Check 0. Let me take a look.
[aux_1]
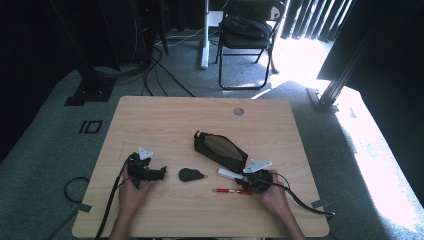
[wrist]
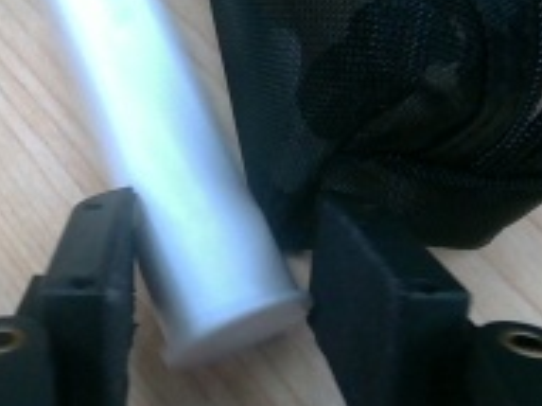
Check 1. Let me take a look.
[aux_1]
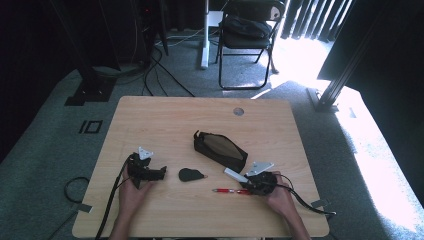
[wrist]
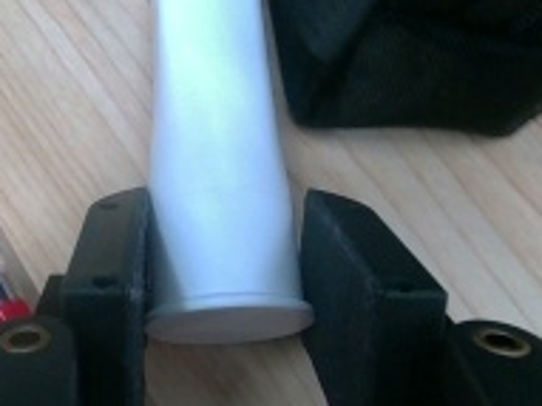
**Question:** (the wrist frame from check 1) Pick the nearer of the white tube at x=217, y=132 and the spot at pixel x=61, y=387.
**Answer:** That would be the spot at pixel x=61, y=387.

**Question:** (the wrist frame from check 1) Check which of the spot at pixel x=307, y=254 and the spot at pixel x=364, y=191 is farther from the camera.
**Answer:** My answer is the spot at pixel x=364, y=191.

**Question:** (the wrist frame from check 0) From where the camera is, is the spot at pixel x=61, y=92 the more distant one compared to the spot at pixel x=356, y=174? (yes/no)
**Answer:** yes

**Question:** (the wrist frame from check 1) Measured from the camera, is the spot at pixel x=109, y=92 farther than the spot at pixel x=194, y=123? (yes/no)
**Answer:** yes

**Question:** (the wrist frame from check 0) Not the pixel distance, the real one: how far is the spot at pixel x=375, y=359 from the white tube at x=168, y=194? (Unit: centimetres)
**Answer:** They're about 3.9 cm apart.

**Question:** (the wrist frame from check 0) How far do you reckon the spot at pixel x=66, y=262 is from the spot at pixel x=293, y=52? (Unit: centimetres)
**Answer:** 4.0 cm or so.

